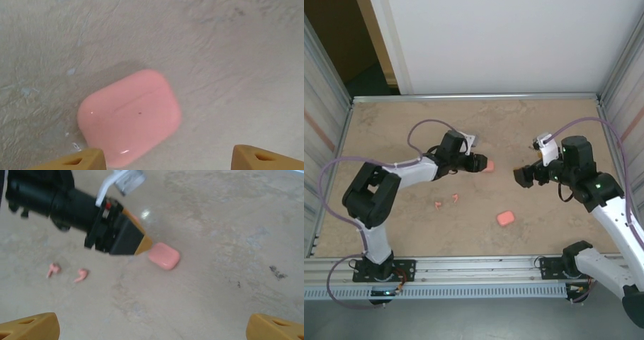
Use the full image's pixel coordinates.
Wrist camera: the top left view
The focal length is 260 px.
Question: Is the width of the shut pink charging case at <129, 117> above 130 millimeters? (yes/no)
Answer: No.

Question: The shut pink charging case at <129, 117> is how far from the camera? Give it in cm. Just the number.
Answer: 14.5

